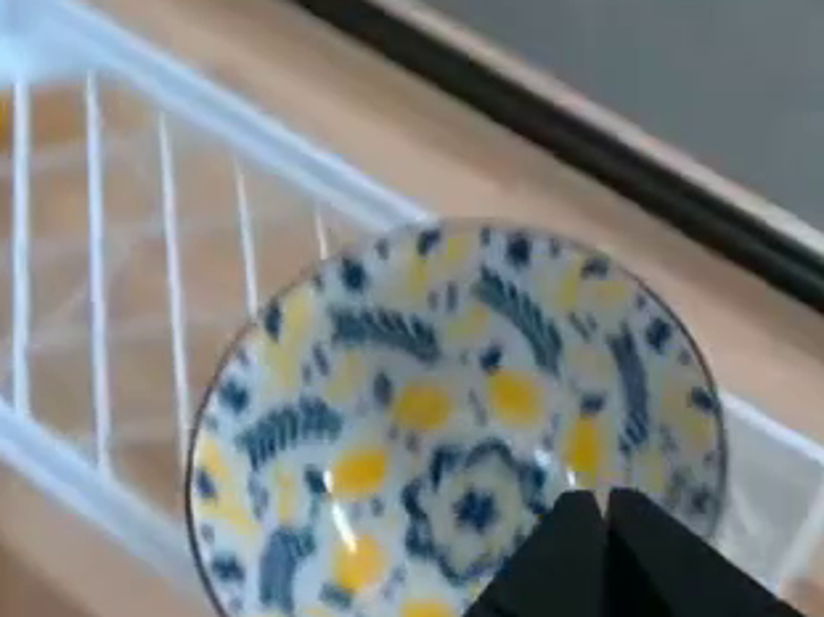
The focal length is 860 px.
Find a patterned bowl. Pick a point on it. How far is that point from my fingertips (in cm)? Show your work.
Where the fingertips would meet: pixel (614, 526), depth ≈ 10.9 cm
Patterned bowl: pixel (467, 377), depth ≈ 24.0 cm
Ahead = object depth − fingertip depth = 24.0 − 10.9 = 13.1 cm
Right of the fingertips ≈ -2.8 cm
Down from the fingertips ≈ -1.9 cm
Distance = √(ahead² + right² + down²) = √(13.1² + (-2.8)² + (-1.9)²) = 13.5 cm
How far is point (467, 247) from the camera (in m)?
0.22
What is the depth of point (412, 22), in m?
0.50
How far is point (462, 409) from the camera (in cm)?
24.0
